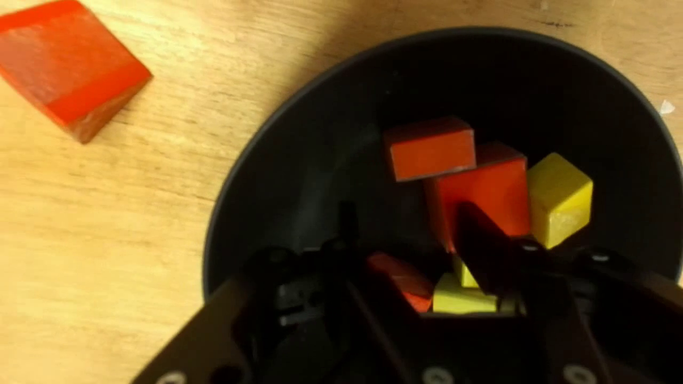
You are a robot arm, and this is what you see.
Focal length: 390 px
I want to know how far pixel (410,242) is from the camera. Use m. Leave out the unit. 0.196
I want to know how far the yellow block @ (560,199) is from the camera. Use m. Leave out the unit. 0.152
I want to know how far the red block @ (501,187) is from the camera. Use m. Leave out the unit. 0.157
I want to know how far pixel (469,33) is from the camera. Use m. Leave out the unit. 0.106
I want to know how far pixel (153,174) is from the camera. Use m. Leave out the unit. 0.182
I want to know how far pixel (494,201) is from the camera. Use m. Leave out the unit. 0.159
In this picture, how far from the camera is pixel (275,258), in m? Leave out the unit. 0.115
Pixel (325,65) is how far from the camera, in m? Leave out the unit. 0.173
